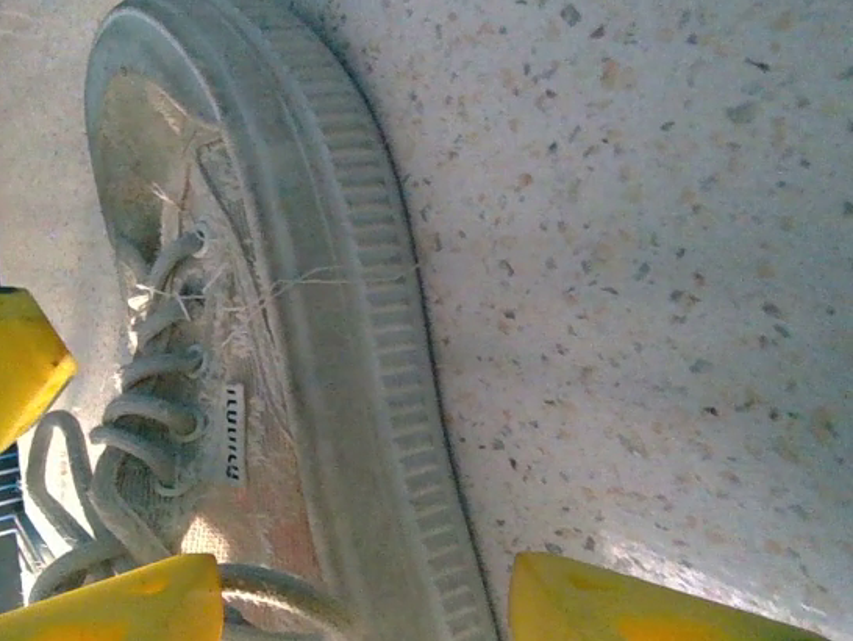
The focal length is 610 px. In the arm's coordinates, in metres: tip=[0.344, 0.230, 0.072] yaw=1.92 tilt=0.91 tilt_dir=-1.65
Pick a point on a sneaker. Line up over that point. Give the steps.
Sneaker: at (271, 429)
Going straight down, the gripper lands at: (581, 490)
Error right in the picture ≈ -0.048 m
Error up in the picture ≈ 0.013 m
Picture right, in the arm's axes = (cos(yaw), sin(yaw)) = (cos(1.92), sin(1.92)) = (-0.342, 0.940)
Picture up, in the arm's axes = (-sin(yaw), cos(yaw)) = (-0.940, -0.342)
Move = error right * picture right + error up * picture up = -0.048 * (-0.342, 0.940) + 0.013 * (-0.940, -0.342) = (0.004, -0.050) m
Goal = tip + move = (0.344, 0.230) + (0.004, -0.050) = (0.348, 0.180) m
Length of the move = sqrt(0.004^2 + (-0.050)^2) = 0.050 m
Lined up before the move (within 0.02 m)? 0.050 >= 0.02, so no
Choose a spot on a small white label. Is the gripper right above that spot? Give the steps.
Small white label: at (233, 401)
Going straight down, the gripper lands at: (581, 490)
Error right in the picture ≈ -0.058 m
Error up in the picture ≈ 0.018 m
Picture right, in the arm's axes = (cos(yaw), sin(yaw)) = (cos(1.92), sin(1.92)) = (-0.342, 0.940)
Picture up, in the arm's axes = (-sin(yaw), cos(yaw)) = (-0.940, -0.342)
Move = error right * picture right + error up * picture up = -0.058 * (-0.342, 0.940) + 0.018 * (-0.940, -0.342) = (0.003, -0.061) m
Goal = tip + move = (0.344, 0.230) + (0.003, -0.061) = (0.347, 0.169) m
Length of the move = sqrt(0.003^2 + (-0.061)^2) = 0.061 m
Lined up (within 0.02 m)? 0.061 >= 0.02, so no
